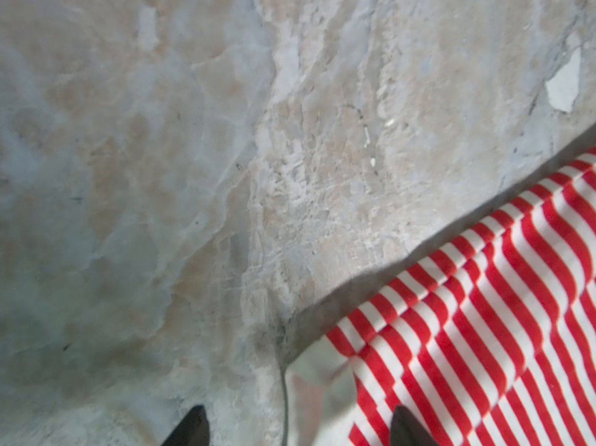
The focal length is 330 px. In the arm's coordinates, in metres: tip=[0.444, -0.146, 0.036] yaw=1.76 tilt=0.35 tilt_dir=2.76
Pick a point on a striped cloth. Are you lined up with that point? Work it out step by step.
Striped cloth: pixel (574, 343)
Spot straight below the gripper: (288, 363)
Error right in the picture ≈ 0.128 m
Error up in the picture ≈ -0.006 m (measured in the arm's xy plane; from this camera angle, the point appears above the landing spot)
Picture right, in the arm's axes = (cos(yaw), sin(yaw)) = (cos(1.76), sin(1.76)) = (-0.188, 0.982)
Picture up, in the arm's axes = (-sin(yaw), cos(yaw)) = (-0.982, -0.188)
Move = error right × picture right + error up × picture up = 0.128 × (-0.188, 0.982) + (-0.006) × (-0.982, -0.188) = (-0.018, 0.127) m
Goal = tip + move = (0.444, -0.146) + (-0.018, 0.127) = (0.426, -0.019) m
Length of the move = √((-0.018)² + 0.127²) = 0.128 m
Lined up (within 0.02 m)? 0.128 ≥ 0.02, so no
